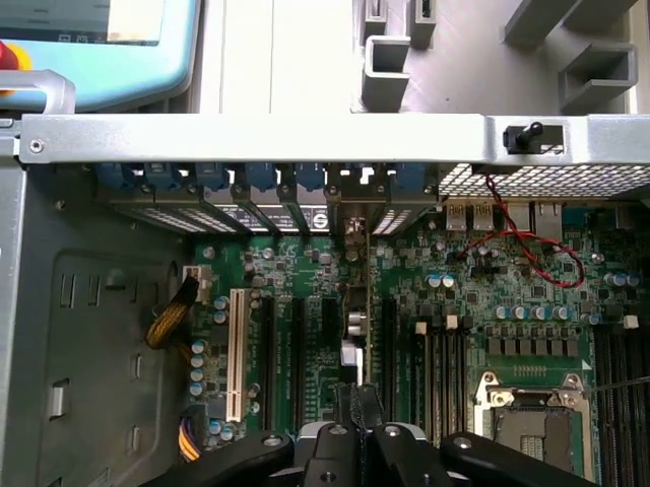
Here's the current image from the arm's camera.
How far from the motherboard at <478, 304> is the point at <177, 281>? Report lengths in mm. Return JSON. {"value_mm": 207}
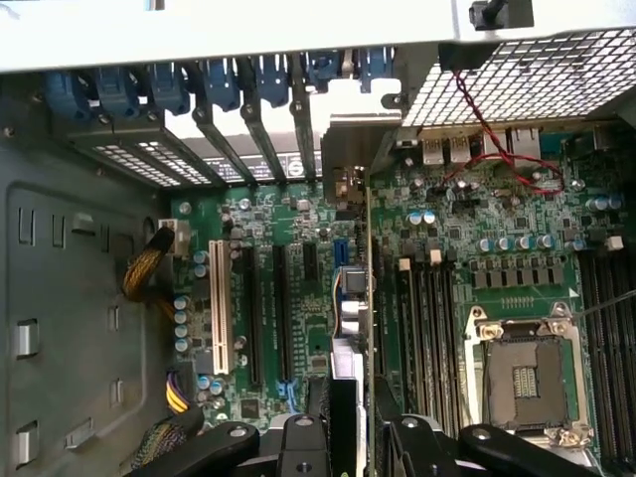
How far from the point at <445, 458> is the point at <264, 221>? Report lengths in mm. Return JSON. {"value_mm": 205}
